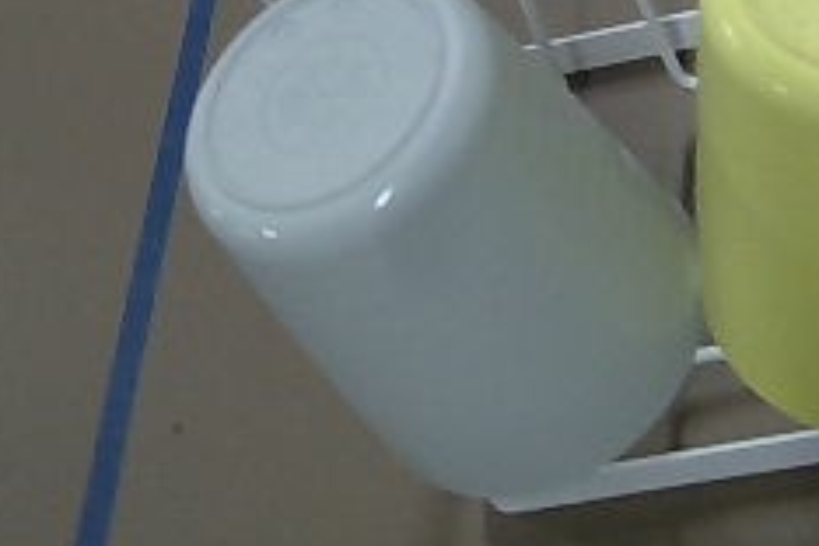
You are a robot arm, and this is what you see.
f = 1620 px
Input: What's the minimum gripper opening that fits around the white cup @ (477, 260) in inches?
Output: 2.4
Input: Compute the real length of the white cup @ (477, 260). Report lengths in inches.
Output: 4.0
